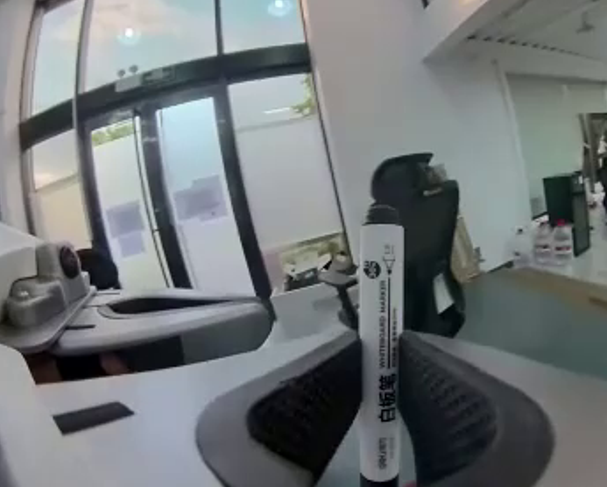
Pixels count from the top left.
Query: What distance separates the spot at pixel x=586, y=30 from the camera in centimetres? Answer in a sentence.
Result: Its depth is about 111 centimetres.
Query: Can you estimate how far the spot at pixel x=586, y=30 is from the spot at pixel x=168, y=136 in centimetres? Tell me briefly.
Result: Somewhere around 464 centimetres.
Query: Using depth, how far is the spot at pixel x=346, y=186 from the spot at pixel x=276, y=142 in centimetres? Tell me briefly.
Result: Around 90 centimetres, point to point.
Query: Estimate the camera's range to the spot at pixel x=346, y=186. Measure in centimetres. Tell me briefly.
Result: Estimated at 261 centimetres.
Query: how far is it the spot at pixel x=542, y=87 to the spot at pixel x=145, y=193
Measure in centimetres. Answer in a sentence.
Result: It's about 570 centimetres.
Query: Can you tell how far the spot at pixel x=542, y=87 is from the camera in centimetres? Answer in a sentence.
Result: It's roughly 255 centimetres from the lens.
Query: What depth does the camera see the spot at pixel x=168, y=136 at in centimetres? Tell me briefly.
Result: 276 centimetres from the camera.
